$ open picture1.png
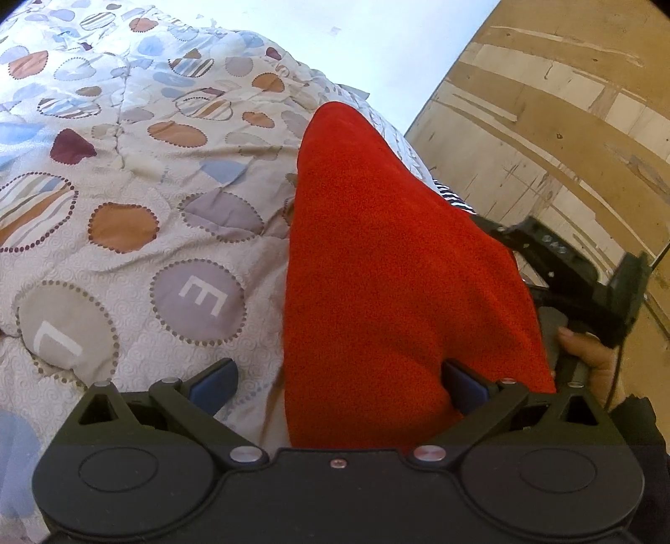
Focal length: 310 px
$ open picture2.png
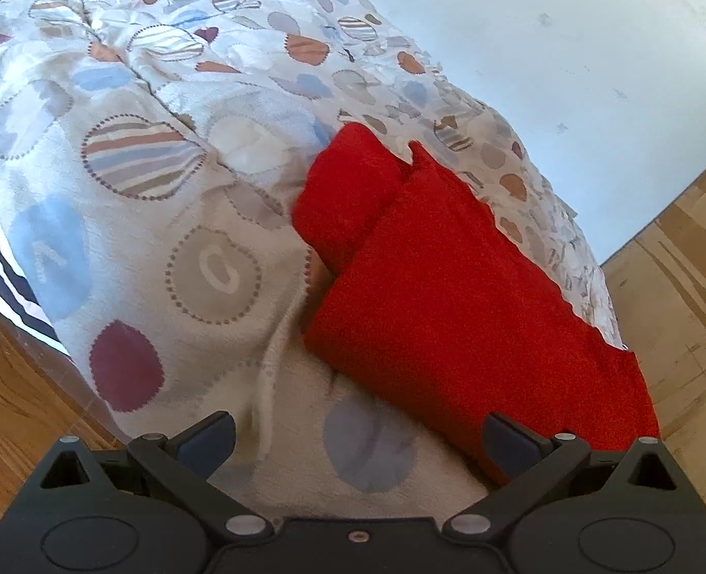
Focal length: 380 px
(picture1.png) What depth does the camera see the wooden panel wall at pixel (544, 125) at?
810 millimeters or so.
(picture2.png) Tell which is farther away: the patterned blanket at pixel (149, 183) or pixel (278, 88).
My answer is pixel (278, 88).
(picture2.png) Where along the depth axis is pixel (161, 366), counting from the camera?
Estimated at 154 millimeters.
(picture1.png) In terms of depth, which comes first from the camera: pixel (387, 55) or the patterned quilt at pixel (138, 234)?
The patterned quilt at pixel (138, 234), it seems.
